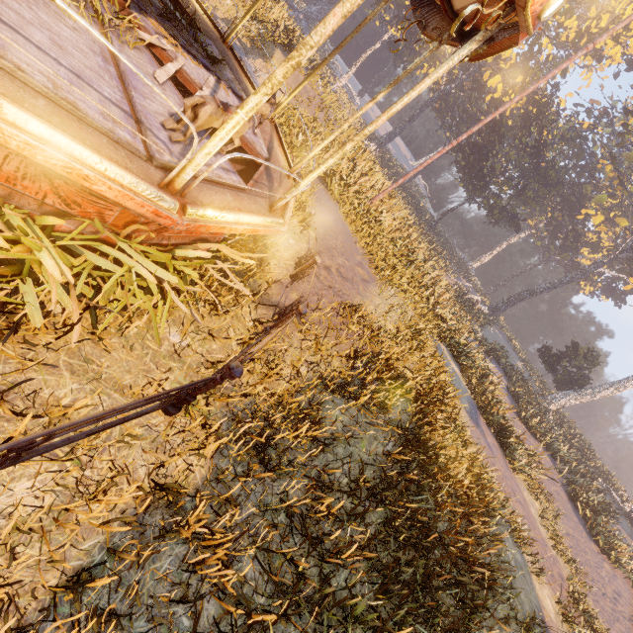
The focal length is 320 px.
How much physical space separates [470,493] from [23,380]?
22.4ft

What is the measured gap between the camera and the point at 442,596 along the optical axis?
456 centimetres

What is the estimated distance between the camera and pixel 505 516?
743 cm

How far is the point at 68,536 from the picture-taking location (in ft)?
8.43

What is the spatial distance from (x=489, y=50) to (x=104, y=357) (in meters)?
5.75

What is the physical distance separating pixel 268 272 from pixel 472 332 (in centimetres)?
2164

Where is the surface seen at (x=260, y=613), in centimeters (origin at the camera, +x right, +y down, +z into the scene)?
(-50, 268, 285)

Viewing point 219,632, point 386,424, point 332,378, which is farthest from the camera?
point 386,424

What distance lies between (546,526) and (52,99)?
55.2 feet

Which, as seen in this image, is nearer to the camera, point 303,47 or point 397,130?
point 303,47

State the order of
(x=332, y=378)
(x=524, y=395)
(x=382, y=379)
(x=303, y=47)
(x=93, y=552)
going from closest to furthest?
(x=303, y=47) → (x=93, y=552) → (x=332, y=378) → (x=382, y=379) → (x=524, y=395)

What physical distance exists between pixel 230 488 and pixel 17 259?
10.5 ft

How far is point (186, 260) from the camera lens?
4.48 meters

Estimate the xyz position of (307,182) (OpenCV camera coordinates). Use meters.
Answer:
(-0.13, -1.83, 4.33)

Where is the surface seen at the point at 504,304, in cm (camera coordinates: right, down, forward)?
(2247, -147, 3775)

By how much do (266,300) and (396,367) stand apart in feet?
10.2

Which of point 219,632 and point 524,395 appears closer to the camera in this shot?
point 219,632

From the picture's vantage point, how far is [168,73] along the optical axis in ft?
13.5

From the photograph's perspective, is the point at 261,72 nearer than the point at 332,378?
No

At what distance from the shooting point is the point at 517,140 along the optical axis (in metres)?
35.2

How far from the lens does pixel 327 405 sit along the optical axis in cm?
538

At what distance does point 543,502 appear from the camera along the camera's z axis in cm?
1230

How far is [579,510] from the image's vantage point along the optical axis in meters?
15.1
